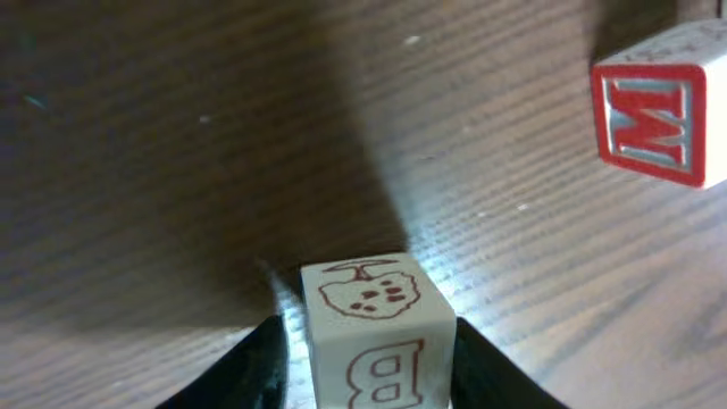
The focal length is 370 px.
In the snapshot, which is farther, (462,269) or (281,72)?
(462,269)

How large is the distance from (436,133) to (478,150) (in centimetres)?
1.4

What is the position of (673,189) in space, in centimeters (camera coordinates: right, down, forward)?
(10.5, -0.6, 12.5)

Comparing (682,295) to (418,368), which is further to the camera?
(682,295)

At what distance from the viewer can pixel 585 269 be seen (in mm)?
127

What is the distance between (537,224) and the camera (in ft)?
0.38

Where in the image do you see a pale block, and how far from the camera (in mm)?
(375, 324), 77 mm

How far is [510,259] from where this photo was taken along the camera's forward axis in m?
0.12

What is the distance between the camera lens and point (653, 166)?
0.10 m

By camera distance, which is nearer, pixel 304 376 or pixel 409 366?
pixel 409 366

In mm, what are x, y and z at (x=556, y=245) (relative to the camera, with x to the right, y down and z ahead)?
(62, 13, 120)

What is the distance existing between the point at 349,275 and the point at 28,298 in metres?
0.07

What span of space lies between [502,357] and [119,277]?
0.09 m

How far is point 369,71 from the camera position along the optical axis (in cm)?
8.7

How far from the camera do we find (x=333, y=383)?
0.08 metres

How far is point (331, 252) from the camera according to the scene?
3.92 inches

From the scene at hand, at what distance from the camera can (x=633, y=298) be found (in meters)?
0.14

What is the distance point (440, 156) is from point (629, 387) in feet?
0.47
